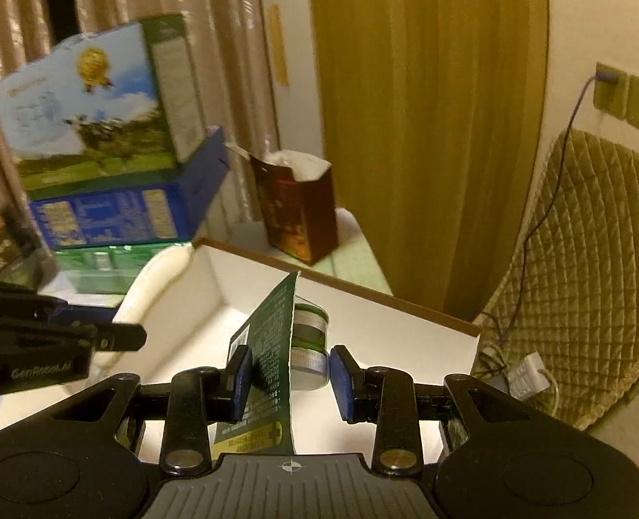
- Depth comparison between the spot at (x=32, y=200) and the spot at (x=143, y=478): which is farther?
- The spot at (x=32, y=200) is further.
- Is the separation between the spot at (x=192, y=20) and the camera under 240 centimetres? (Y/N)
- Y
- What's the distance from my viewpoint to the spot at (x=131, y=189) in cm?
- The camera is 41.4 centimetres from the spot at (x=131, y=189).
